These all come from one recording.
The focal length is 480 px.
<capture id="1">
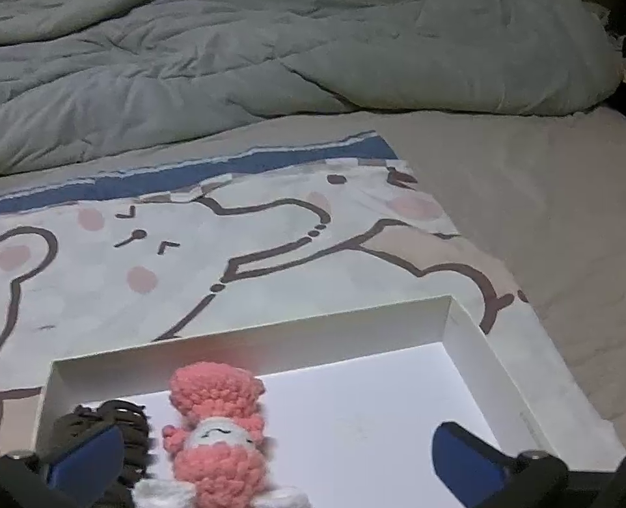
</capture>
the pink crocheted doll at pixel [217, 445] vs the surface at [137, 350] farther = surface at [137, 350]
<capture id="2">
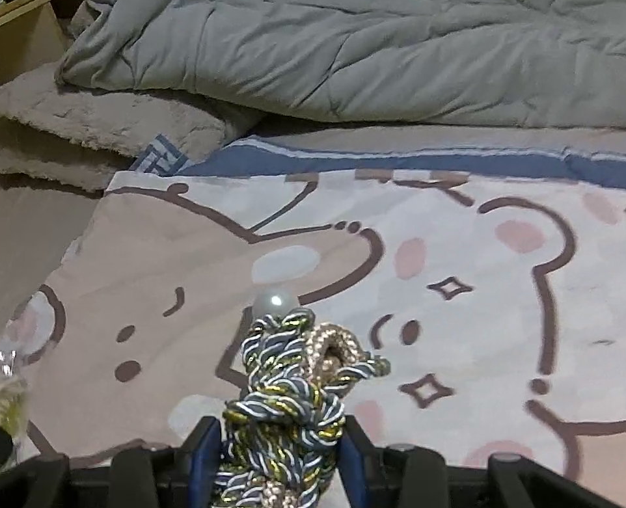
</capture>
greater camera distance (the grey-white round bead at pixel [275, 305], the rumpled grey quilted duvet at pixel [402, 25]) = rumpled grey quilted duvet
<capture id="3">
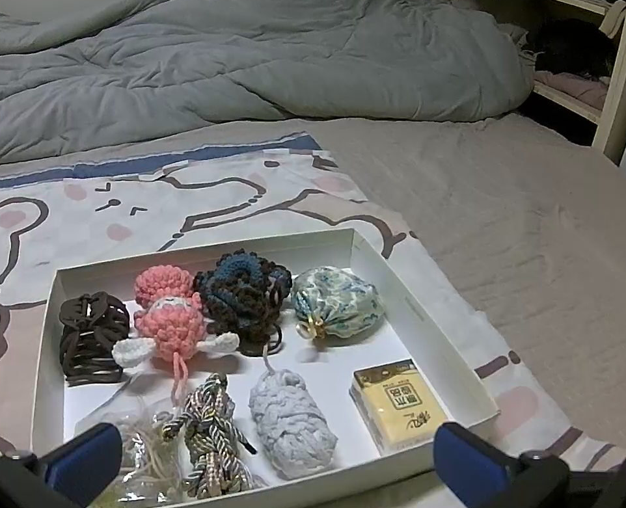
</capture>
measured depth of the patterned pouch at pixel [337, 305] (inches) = 16.6
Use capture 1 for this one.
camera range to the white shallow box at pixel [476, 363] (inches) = 13.7
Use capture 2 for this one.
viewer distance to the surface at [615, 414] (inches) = 10.8
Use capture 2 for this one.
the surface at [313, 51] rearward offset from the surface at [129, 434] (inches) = 11.7
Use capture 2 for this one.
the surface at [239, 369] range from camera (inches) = 14.8
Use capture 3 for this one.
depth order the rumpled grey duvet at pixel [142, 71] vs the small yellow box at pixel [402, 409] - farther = rumpled grey duvet
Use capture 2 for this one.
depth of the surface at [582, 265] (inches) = 15.1
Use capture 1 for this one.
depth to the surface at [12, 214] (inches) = 20.6
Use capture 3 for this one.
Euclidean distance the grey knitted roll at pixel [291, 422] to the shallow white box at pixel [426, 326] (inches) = 6.2
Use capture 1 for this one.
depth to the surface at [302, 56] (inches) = 30.5
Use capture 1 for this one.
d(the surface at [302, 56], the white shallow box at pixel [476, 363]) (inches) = 24.0
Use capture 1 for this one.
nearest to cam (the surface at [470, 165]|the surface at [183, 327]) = surface at [183, 327]
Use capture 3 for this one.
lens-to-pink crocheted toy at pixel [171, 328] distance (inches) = 14.7
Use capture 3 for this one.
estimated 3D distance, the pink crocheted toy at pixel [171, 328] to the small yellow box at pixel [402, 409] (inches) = 7.5
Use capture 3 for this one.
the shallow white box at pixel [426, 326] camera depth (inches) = 16.1
